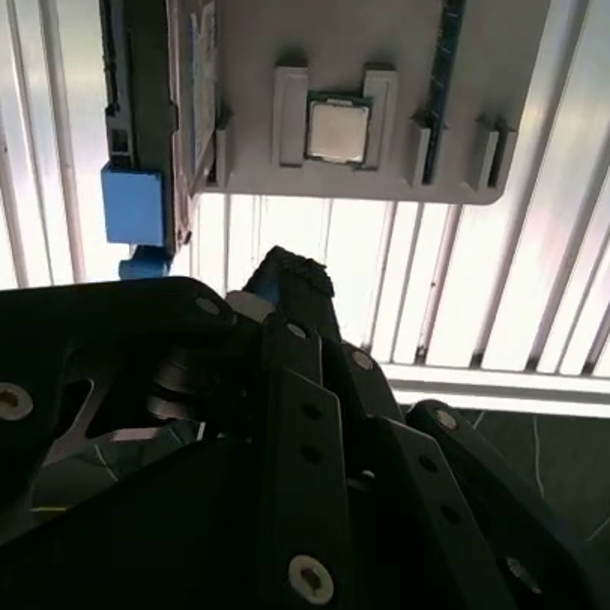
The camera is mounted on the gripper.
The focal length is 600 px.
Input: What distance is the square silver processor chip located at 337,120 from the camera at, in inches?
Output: 12.8 inches.
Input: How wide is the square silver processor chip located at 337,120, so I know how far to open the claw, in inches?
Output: 1.3 inches.
